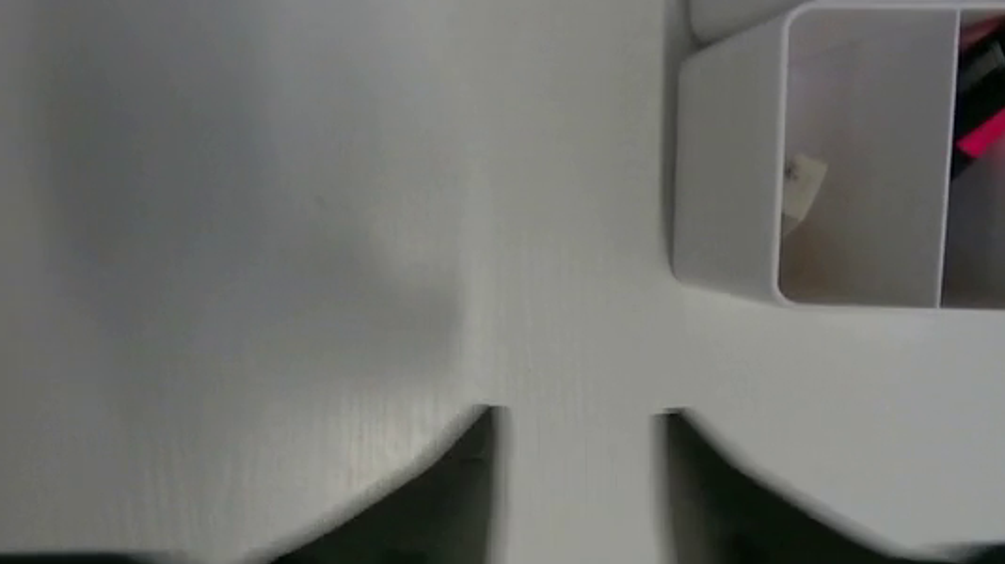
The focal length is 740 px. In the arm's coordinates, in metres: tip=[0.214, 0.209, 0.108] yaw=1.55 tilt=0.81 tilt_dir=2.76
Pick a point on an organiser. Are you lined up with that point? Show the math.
Organiser: pixel (840, 83)
Where the gripper would land if lowered vertically: (455, 341)
Error right in the picture ≈ 0.135 m
Error up in the picture ≈ 0.093 m
Picture right, in the arm's axes = (cos(yaw), sin(yaw)) = (cos(1.55), sin(1.55)) = (0.021, 1.000)
Picture up, in the arm's axes = (-sin(yaw), cos(yaw)) = (-1.000, 0.021)
Move = error right × picture right + error up × picture up = 0.135 × (0.021, 1.000) + 0.093 × (-1.000, 0.021) = (-0.090, 0.137) m
Goal = tip + move = (0.214, 0.209) + (-0.090, 0.137) = (0.124, 0.346) m
Distance to move = √((-0.090)² + 0.137²) = 0.164 m
Lined up (within 0.02 m)? 0.164 ≥ 0.02, so no
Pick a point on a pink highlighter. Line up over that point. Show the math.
Pink highlighter: pixel (1004, 68)
Where the gripper would land if lowered vertically: (455, 341)
Error right in the picture ≈ 0.151 m
Error up in the picture ≈ 0.089 m
Picture right, in the arm's axes = (cos(yaw), sin(yaw)) = (cos(1.55), sin(1.55)) = (0.021, 1.000)
Picture up, in the arm's axes = (-sin(yaw), cos(yaw)) = (-1.000, 0.021)
Move = error right × picture right + error up × picture up = 0.151 × (0.021, 1.000) + 0.089 × (-1.000, 0.021) = (-0.086, 0.153) m
Goal = tip + move = (0.214, 0.209) + (-0.086, 0.153) = (0.128, 0.362) m
Distance to move = √((-0.086)² + 0.153²) = 0.176 m
Lined up before the move (within 0.02 m)? 0.176 ≥ 0.02, so no
